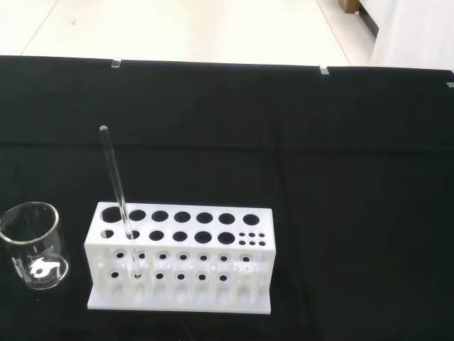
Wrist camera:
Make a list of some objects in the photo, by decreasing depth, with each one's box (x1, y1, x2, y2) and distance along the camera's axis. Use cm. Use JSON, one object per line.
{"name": "clear glass beaker", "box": [0, 202, 70, 290], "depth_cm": 55.7}
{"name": "white test tube rack", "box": [84, 202, 275, 314], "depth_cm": 52.1}
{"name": "glass stirring rod", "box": [99, 126, 141, 278], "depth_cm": 41.9}

